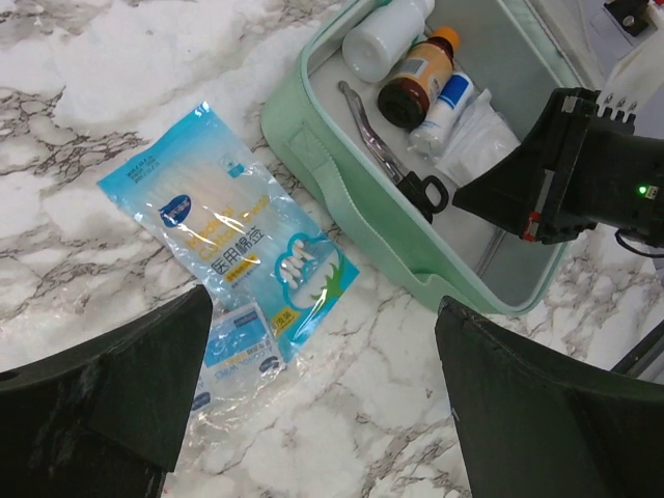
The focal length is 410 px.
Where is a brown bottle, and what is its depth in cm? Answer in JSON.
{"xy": [409, 93], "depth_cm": 32.8}
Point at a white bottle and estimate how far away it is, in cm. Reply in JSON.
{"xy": [427, 139], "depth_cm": 34.9}
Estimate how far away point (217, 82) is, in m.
0.31
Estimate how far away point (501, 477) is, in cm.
9.0
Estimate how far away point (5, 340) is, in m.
0.23
